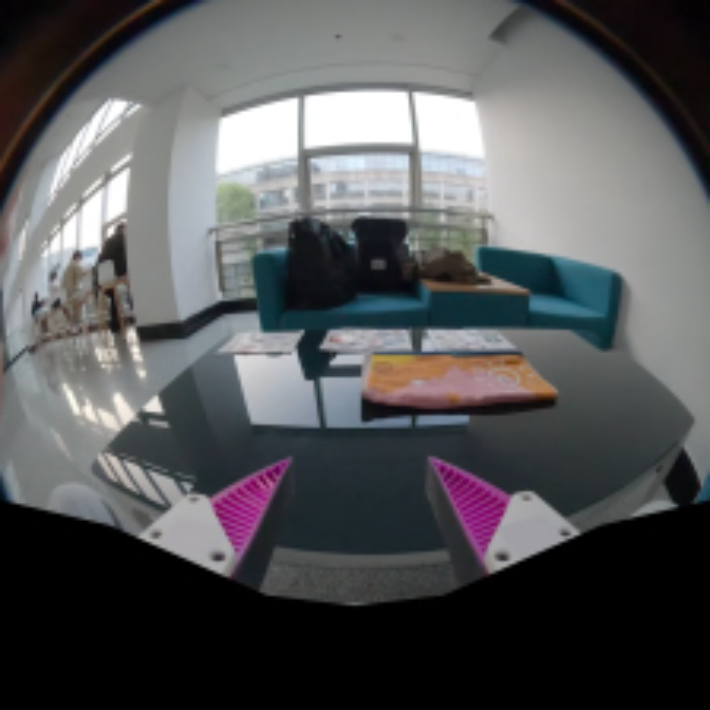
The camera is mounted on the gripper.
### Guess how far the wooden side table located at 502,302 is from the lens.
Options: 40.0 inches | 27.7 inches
40.0 inches

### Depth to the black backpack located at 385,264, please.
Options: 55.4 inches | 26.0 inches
55.4 inches

